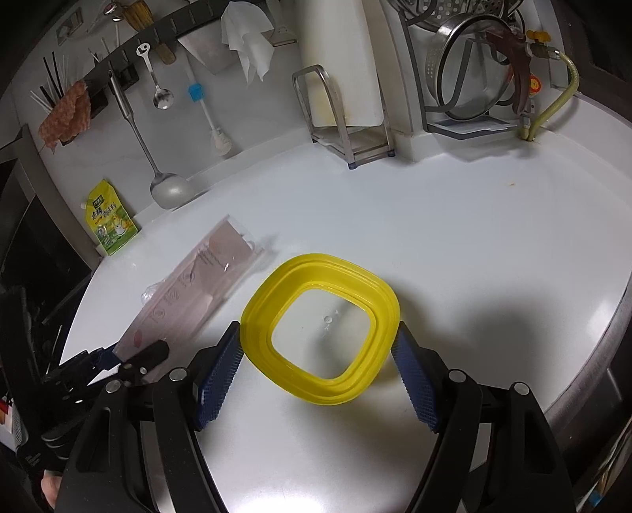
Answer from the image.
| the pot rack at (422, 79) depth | 22.7 cm. |
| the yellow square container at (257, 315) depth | 12.2 cm. |
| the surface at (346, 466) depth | 10.5 cm. |
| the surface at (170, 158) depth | 43.1 cm. |
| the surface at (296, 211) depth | 30.1 cm. |
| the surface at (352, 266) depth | 13.1 cm. |
